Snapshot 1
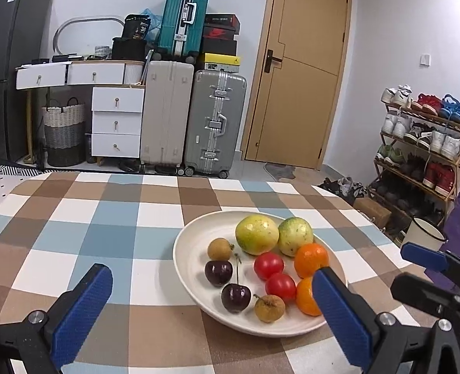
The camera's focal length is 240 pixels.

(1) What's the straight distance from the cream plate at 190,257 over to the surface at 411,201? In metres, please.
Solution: Approximately 1.80 meters.
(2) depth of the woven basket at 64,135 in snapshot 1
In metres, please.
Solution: Approximately 1.50 meters.
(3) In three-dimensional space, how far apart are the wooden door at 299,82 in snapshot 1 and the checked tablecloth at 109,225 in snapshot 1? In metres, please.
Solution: Approximately 2.42 meters.
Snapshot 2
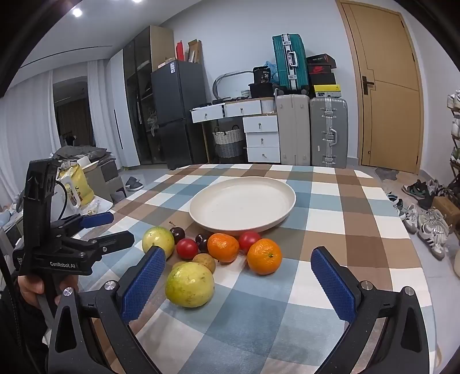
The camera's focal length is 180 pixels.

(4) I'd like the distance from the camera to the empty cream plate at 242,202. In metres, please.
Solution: Approximately 0.38 meters.
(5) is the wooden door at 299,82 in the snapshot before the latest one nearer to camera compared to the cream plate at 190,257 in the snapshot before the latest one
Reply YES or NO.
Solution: NO.
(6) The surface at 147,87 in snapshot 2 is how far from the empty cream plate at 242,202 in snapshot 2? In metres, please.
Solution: Approximately 2.95 meters.
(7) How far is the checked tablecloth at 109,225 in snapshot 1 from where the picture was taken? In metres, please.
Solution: Approximately 0.32 meters.
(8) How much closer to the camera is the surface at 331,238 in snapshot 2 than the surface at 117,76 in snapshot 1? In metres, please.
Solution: 1.13 meters.
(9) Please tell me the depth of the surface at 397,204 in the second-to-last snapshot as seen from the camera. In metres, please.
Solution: Approximately 1.47 meters.
